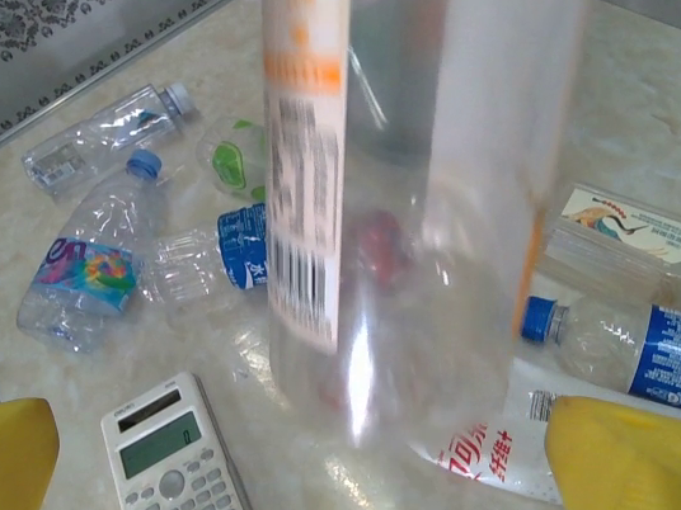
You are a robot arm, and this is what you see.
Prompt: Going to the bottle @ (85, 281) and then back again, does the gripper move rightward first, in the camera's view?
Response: no

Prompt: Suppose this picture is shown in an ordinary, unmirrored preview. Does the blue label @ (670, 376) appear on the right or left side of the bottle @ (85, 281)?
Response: right

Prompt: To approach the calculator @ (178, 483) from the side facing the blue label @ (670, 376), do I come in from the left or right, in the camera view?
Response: right

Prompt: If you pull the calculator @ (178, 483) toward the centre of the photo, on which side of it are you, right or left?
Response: right

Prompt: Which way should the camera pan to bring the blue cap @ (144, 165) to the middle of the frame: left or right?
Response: left

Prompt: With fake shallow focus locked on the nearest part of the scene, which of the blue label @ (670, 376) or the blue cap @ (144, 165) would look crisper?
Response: the blue label

